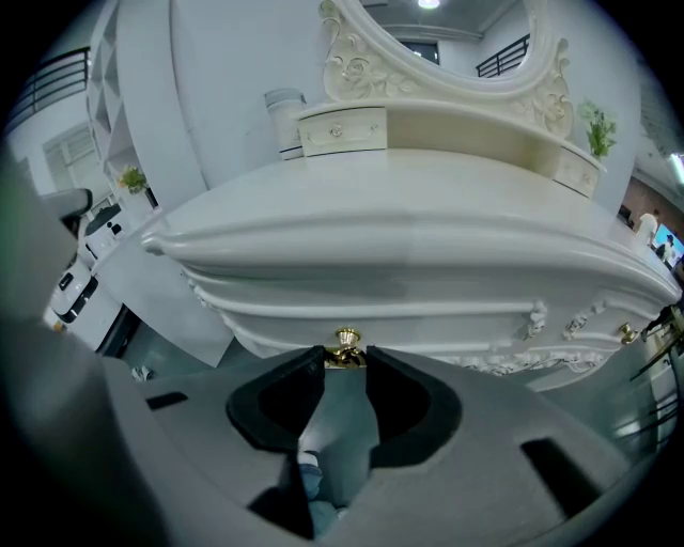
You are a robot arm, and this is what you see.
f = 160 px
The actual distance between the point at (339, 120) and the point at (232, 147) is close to 19.7 in.
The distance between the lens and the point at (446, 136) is 10.1 in.
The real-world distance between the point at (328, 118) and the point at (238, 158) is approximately 18.3 in.
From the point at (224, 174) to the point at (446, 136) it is 30.6 in.
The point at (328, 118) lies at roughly 8.9 in from the camera.
